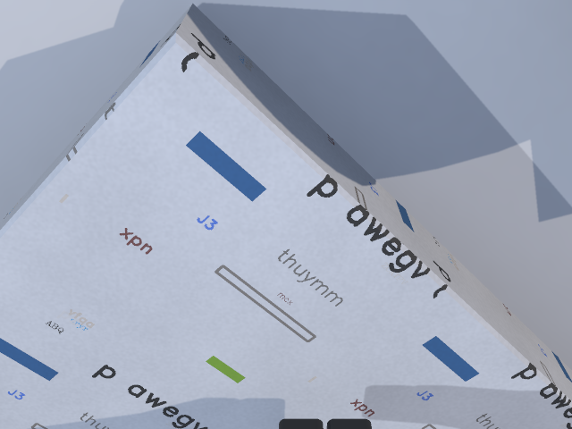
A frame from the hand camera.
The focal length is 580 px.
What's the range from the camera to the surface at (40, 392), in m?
around 0.113 m
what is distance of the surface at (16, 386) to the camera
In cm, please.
around 11.2 cm
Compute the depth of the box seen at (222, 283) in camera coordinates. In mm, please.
around 100 mm
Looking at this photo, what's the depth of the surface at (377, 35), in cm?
around 9.8 cm
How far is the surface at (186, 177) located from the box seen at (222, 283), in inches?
around 0.8 in
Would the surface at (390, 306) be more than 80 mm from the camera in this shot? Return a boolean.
true
